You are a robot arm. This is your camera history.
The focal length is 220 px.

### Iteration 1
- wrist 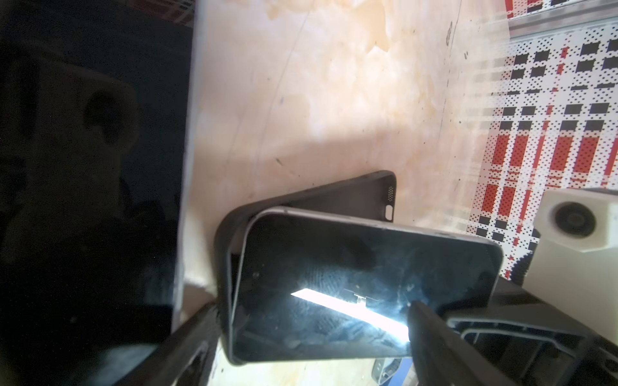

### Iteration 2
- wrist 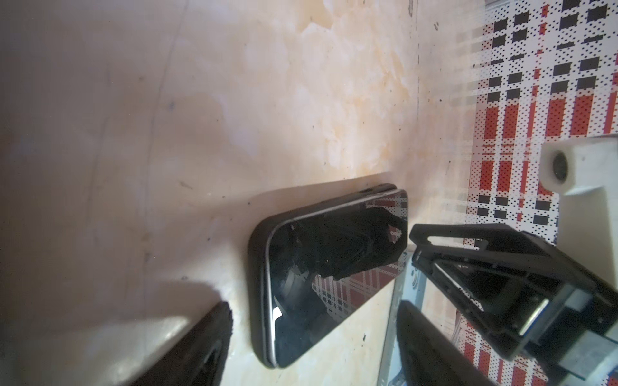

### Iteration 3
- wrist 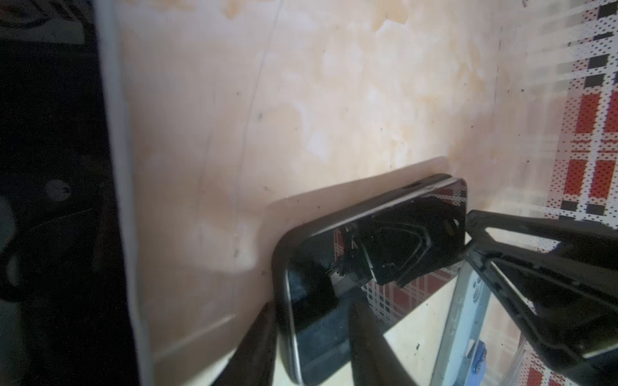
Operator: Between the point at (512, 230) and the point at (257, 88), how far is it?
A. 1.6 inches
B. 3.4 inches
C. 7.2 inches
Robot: C. 7.2 inches
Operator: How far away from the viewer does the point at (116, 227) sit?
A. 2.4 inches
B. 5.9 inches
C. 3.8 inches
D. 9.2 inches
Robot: A. 2.4 inches
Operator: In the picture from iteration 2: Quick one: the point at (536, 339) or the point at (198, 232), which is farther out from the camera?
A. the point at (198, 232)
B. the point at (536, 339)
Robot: B. the point at (536, 339)
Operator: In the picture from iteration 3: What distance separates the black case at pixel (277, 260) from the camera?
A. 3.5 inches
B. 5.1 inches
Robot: A. 3.5 inches
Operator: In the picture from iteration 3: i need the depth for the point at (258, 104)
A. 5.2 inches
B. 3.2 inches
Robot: B. 3.2 inches
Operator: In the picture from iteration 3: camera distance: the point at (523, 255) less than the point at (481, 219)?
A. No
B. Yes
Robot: B. Yes
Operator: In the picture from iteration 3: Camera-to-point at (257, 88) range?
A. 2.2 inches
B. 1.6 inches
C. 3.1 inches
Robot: C. 3.1 inches
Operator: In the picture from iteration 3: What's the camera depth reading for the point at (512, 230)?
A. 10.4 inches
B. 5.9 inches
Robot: B. 5.9 inches
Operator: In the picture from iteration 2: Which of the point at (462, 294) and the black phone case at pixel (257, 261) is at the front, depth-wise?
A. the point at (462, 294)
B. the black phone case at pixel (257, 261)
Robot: B. the black phone case at pixel (257, 261)
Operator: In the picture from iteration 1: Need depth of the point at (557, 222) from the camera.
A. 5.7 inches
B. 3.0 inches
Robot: A. 5.7 inches
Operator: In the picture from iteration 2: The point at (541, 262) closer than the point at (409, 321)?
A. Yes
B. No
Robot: B. No
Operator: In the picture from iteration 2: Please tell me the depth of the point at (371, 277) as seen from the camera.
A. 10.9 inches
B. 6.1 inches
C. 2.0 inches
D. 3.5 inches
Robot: B. 6.1 inches
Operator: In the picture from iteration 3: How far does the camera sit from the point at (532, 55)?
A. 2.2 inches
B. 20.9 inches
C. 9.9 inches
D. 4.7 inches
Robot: C. 9.9 inches
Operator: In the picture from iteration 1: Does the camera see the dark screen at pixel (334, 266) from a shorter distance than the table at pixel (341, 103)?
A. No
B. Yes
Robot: B. Yes
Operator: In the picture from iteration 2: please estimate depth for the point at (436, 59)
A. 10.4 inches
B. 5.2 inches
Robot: A. 10.4 inches
